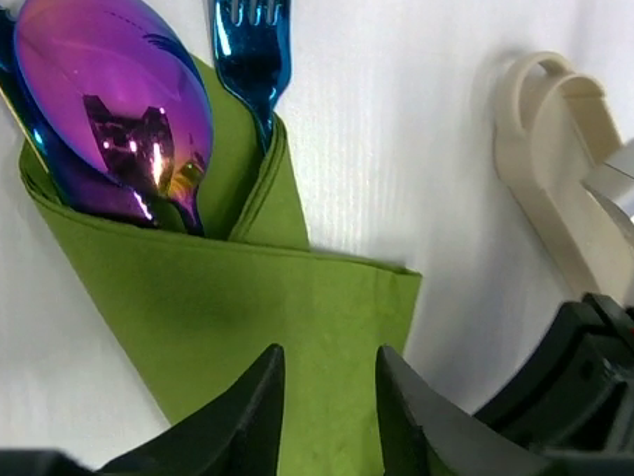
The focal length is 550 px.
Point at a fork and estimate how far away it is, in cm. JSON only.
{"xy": [252, 52], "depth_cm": 15.4}
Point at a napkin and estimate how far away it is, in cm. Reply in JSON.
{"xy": [193, 305], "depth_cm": 16.0}
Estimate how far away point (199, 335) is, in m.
0.164
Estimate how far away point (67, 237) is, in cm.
13.7
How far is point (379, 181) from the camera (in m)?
0.196
